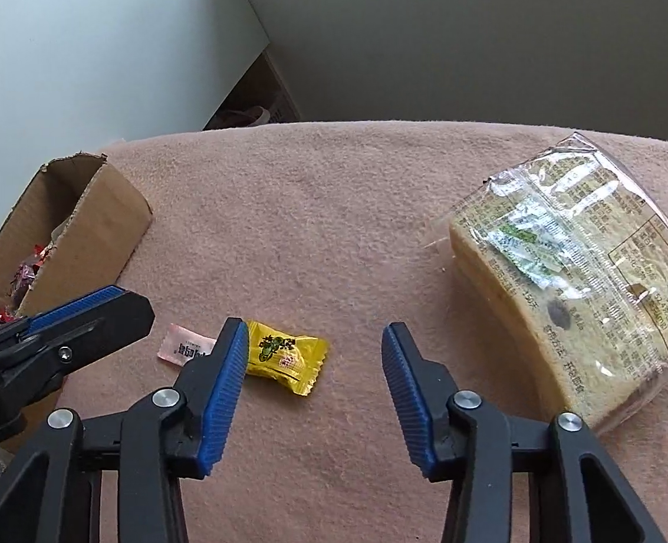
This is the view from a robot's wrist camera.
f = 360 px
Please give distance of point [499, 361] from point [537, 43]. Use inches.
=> ~23.8 inches
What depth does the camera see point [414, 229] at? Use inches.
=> ~7.1 inches
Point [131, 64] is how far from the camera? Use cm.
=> ~39.5 centimetres
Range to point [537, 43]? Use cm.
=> ~46.2 centimetres
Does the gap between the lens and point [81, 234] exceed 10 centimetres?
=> yes
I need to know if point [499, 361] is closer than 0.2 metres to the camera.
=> yes
